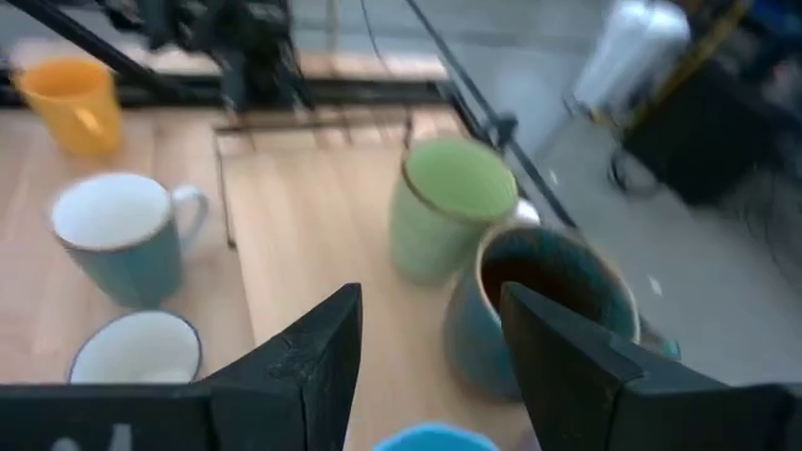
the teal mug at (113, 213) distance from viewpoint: 14.2 inches
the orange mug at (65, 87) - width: 3.4 inches
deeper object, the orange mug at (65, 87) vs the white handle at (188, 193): The orange mug
